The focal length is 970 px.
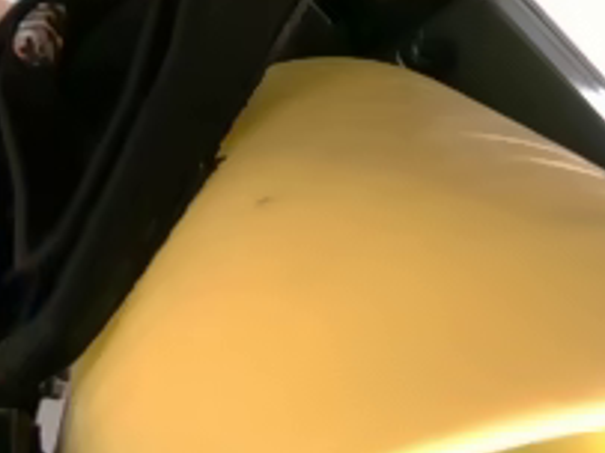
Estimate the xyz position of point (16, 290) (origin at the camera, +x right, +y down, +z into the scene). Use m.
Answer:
(-0.031, 0.007, 0.104)

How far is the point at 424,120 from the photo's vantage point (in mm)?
106

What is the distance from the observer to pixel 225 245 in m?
0.087

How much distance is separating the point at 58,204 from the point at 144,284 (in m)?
0.027

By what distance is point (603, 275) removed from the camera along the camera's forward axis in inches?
2.85

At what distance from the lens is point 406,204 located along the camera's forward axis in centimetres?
8.4

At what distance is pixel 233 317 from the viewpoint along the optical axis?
0.077m

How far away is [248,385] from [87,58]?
80mm

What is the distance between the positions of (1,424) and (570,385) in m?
0.047

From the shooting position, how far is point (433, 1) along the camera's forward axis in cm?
14.5

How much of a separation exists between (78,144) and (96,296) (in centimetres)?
3.5

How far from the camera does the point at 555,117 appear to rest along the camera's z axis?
148 millimetres

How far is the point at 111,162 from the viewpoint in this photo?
103mm

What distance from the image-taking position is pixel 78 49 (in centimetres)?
13.7

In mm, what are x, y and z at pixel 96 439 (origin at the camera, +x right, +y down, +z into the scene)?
(-17, 18, 80)

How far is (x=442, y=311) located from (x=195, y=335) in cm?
1.9

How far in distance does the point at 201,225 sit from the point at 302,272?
0.018 meters

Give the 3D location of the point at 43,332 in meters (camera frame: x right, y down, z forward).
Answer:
(-0.025, 0.011, 0.094)
